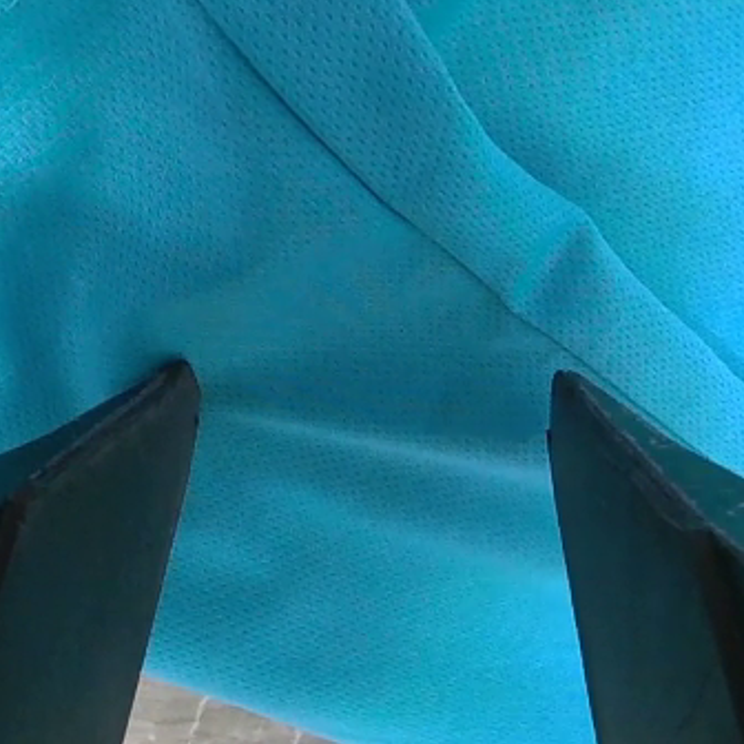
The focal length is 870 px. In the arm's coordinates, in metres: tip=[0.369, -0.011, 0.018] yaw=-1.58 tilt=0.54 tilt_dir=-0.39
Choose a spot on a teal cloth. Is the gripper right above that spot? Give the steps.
Teal cloth: at (390, 85)
Going straight down, the gripper lands at: (364, 383)
Gap right in the image: about 0.005 m
Gap up in the image: about 0.052 m
Image right, in the arm's axes = (cos(yaw), sin(yaw)) = (cos(-1.58), sin(-1.58)) = (-0.009, -1.000)
Image up, in the arm's axes = (-sin(yaw), cos(yaw)) = (1.000, -0.009)
Move = gap right * image right + gap up * image up = 0.005 * (-0.009, -1.000) + 0.052 * (1.000, -0.009) = (0.052, -0.005) m
Target = tip + move = (0.369, -0.011) + (0.052, -0.005) = (0.421, -0.016) m
Distance to move = sqrt(0.052^2 + (-0.005)^2) = 0.052 m
Lined up (within 0.02 m)? 0.052 >= 0.02, so no
